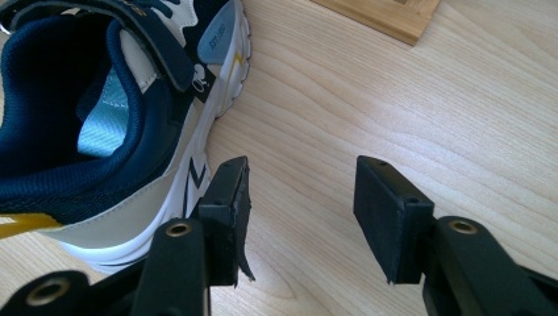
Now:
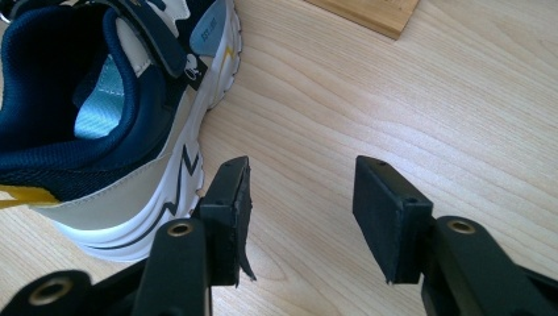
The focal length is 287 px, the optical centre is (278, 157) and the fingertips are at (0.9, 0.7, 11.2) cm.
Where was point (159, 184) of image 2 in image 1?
[165, 201]
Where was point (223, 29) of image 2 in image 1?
[231, 35]
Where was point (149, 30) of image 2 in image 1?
[155, 43]
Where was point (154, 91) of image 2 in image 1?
[160, 107]
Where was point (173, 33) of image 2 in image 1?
[179, 43]
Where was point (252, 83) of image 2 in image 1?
[261, 91]
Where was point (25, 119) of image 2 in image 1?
[27, 135]
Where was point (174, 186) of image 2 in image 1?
[180, 201]
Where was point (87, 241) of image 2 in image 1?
[94, 259]
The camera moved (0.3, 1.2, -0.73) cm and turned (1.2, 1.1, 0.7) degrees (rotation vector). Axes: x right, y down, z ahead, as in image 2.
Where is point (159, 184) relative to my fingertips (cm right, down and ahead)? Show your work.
Same point in image 1: (165, 201)
Lens distortion: small
Corrected for the turn = (165, 201) rotated by (-1.2, -1.1, -0.7) degrees = (159, 209)
Disparity in y = 209 - 184 = 25 px
Pixels from centre = 209 - 157 = 52 px
Depth = (focal length * move down - pixels from centre * move ahead) / disparity = (287 * 1.2 - 52 * (-0.73)) / 25 = (344.4 - (-37.96)) / 25 = 382.36 / 25 = 15.3 cm
Right of the camera = (x - centre x) * depth / focal length = (159 - 278) * 15.3 / 287 = -6.3 cm
Down from the camera = (y - centre y) * depth / focal length = (184 - 157) * 15.3 / 287 = 1.4 cm
Offset = (right, down, depth) - fingertips = (-6.3, 1.4, 15.3) - (0.9, 0.7, 11.2) = (-7.2, 0.7, 4.1) cm
Between the fingers? no
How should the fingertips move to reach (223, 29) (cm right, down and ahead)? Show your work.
Same point in image 1: (231, 35)
Lens distortion: small
Corrected for the turn = (231, 35) rotated by (-1.2, -1.1, -0.7) degrees = (224, 42)
Disparity in y = 42 - 29 = 13 px
Pixels from centre = 42 - 157 = -115 px
Depth = (focal length * move down - pixels from centre * move ahead) / disparity = (287 * 1.2 - (-115) * (-0.73)) / 13 = (344.4 - 83.95) / 13 = 260.45 / 13 = 20.0 cm
Right of the camera = (x - centre x) * depth / focal length = (223 - 278) * 20.0 / 287 = -3.8 cm
Down from the camera = (y - centre y) * depth / focal length = (29 - 157) * 20.0 / 287 = -8.9 cm
Offset = (right, down, depth) - fingertips = (-3.8, -8.9, 20.0) - (0.9, 0.7, 11.2) = (-4.7, -9.6, 8.8) cm
Between the fingers? no
